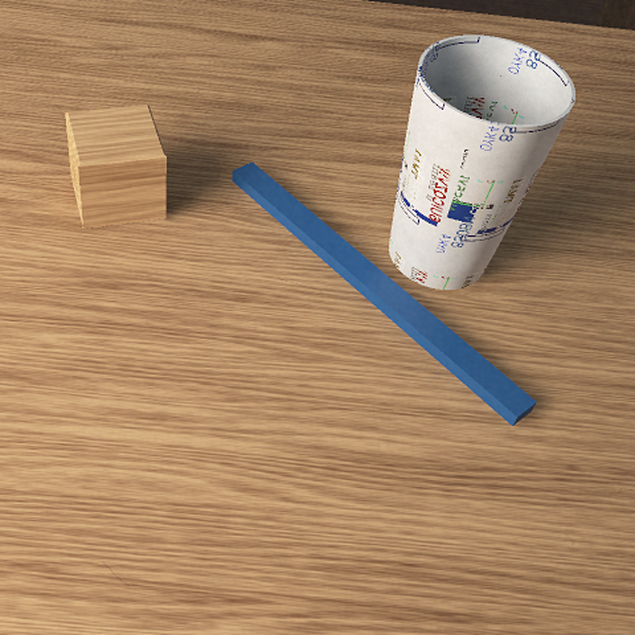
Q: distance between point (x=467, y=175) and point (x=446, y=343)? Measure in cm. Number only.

9.6

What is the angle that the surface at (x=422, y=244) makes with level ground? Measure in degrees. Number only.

85

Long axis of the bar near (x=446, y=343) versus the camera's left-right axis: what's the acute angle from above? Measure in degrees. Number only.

48

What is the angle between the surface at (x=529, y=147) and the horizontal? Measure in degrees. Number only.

86

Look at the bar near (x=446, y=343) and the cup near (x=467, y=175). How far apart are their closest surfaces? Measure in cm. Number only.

1.6

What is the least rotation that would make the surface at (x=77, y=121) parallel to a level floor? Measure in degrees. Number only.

1

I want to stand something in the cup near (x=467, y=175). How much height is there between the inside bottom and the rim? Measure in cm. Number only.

12.5

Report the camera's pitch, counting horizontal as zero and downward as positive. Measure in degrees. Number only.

48

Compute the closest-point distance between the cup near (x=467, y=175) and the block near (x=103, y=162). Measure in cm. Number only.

13.7

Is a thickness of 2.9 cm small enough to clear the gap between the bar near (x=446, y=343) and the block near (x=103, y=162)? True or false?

true

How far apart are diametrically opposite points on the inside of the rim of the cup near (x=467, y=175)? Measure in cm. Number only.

7.9

